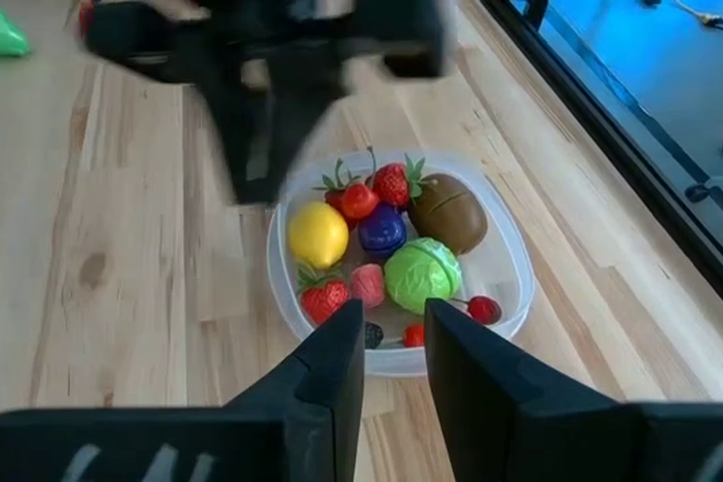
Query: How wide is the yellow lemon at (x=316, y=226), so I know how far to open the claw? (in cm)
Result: Around 4 centimetres
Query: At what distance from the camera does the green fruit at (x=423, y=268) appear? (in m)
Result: Around 0.29 metres
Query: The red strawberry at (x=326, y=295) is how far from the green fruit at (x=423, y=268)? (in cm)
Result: Around 7 centimetres
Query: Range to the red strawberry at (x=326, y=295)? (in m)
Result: Around 0.29 metres
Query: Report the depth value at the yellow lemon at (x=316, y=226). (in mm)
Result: Around 308 millimetres
